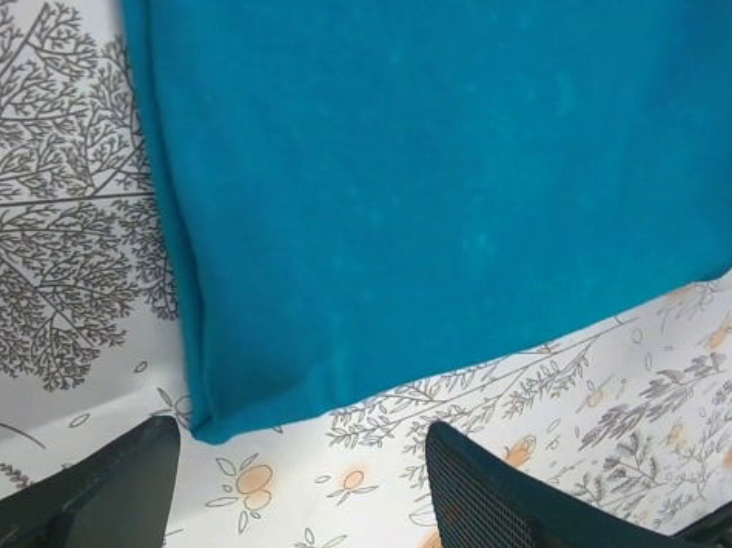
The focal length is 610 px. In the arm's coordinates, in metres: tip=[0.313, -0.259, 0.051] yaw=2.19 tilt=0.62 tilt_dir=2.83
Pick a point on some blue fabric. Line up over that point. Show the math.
Blue fabric: pixel (418, 180)
Where the gripper would land: (265, 398)
Error right in the image ≈ 0.044 m
Error up in the image ≈ 0.053 m
Image right, in the arm's axes = (cos(yaw), sin(yaw)) = (cos(2.19), sin(2.19)) = (-0.580, 0.814)
Image up, in the arm's axes = (-sin(yaw), cos(yaw)) = (-0.814, -0.580)
Move = error right × image right + error up × image up = 0.044 × (-0.580, 0.814) + 0.053 × (-0.814, -0.580) = (-0.069, 0.005) m
Target = tip + move = (0.313, -0.259) + (-0.069, 0.005) = (0.244, -0.254) m
Distance to move = √((-0.069)² + 0.005²) = 0.069 m
Lined up before the move (within 0.02 m)? 0.069 ≥ 0.02, so no
